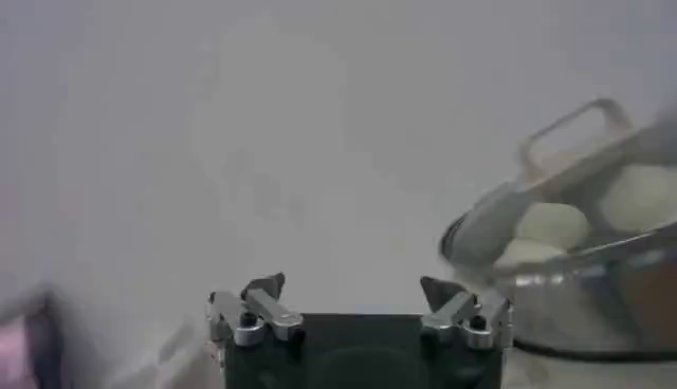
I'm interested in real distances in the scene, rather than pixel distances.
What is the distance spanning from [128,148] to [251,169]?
0.661ft

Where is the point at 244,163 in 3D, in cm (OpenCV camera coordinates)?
(-13.6, -4.7, 52.2)

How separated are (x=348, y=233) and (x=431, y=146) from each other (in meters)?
0.170

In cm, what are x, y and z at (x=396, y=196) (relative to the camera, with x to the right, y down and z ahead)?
(8.6, 0.2, 49.7)

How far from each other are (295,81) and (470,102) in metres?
0.247

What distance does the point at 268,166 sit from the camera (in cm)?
51.8

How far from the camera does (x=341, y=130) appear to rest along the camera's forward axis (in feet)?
1.650

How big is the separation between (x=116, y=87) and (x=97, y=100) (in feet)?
0.127

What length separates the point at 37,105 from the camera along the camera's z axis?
0.550 m

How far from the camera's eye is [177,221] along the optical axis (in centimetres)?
53.8

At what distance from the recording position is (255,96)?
51.6 cm

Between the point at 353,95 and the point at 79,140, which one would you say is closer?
the point at 353,95

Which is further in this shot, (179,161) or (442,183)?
(179,161)

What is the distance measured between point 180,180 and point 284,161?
6.53 inches

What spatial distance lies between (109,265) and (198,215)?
0.567 feet

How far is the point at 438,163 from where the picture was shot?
0.487 m

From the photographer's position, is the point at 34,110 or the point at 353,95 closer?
the point at 353,95

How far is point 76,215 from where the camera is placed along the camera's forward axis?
1.824 feet

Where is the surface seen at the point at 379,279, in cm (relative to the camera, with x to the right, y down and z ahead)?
(6.2, 12.2, 50.5)

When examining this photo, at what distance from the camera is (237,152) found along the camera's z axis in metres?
0.522

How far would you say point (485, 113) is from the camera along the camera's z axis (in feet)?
1.557
